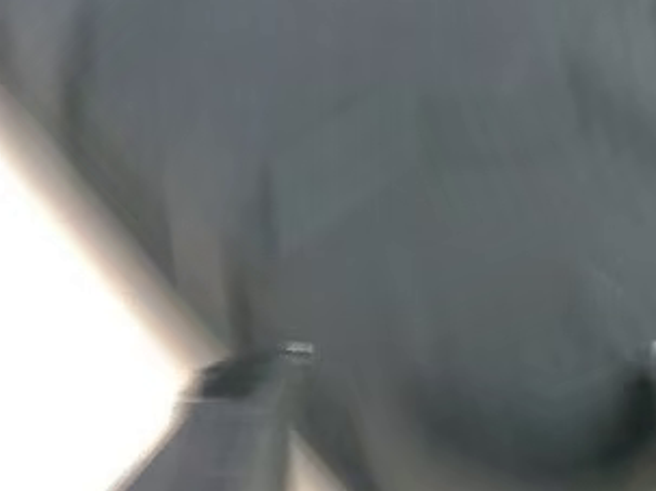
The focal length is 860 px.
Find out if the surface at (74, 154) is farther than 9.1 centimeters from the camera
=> yes
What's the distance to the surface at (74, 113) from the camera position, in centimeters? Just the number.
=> 19.8
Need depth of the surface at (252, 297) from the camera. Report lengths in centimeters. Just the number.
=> 16.6
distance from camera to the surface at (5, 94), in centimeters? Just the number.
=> 20.8
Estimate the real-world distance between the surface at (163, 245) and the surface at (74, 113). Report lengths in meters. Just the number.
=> 0.039
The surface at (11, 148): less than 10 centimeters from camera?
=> no
